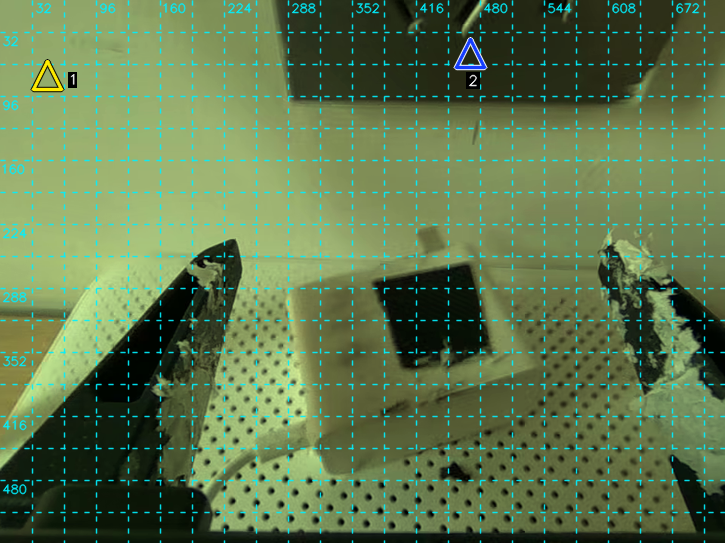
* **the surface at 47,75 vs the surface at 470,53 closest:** The surface at 470,53.
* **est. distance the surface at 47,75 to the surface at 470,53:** 116 millimetres.
